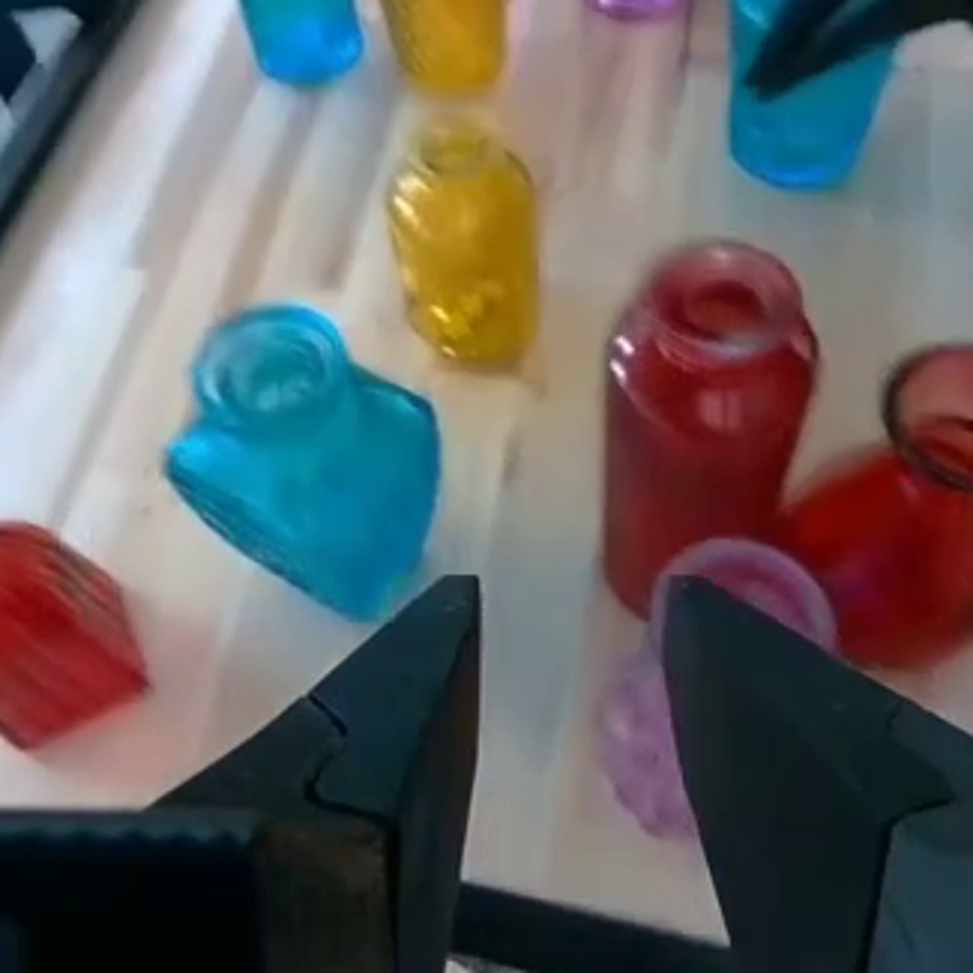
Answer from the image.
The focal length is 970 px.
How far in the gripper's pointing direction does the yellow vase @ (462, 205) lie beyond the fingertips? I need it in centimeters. About 27.9 centimeters
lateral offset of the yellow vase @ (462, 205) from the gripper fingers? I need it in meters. Left by 0.024 meters
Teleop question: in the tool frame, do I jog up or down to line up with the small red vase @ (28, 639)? Down
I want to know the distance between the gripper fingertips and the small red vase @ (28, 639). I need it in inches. About 10.2 inches
